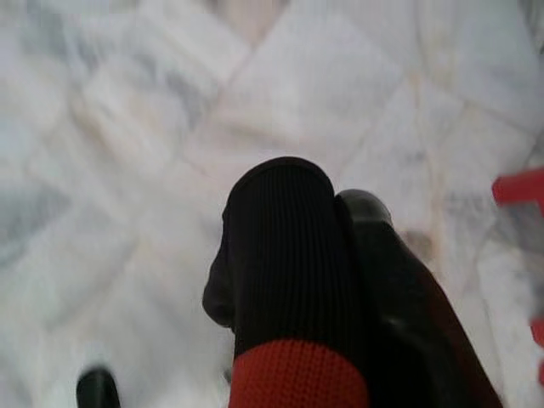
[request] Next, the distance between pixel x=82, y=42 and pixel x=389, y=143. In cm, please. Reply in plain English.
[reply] From pixel x=82, y=42 to pixel x=389, y=143 it is 73.6 cm.
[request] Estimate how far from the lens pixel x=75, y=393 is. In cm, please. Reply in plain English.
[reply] The z-distance from the camera to pixel x=75, y=393 is 64.0 cm.
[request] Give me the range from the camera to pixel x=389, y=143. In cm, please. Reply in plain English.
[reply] From the viewpoint of this photo, pixel x=389, y=143 is 72.7 cm away.
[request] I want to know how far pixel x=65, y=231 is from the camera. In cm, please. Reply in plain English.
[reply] In this image, the depth of pixel x=65, y=231 is roughly 69.9 cm.
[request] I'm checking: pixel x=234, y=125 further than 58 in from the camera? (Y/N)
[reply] N
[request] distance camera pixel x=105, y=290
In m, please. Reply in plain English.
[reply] In this image, the depth of pixel x=105, y=290 is roughly 0.675 m.
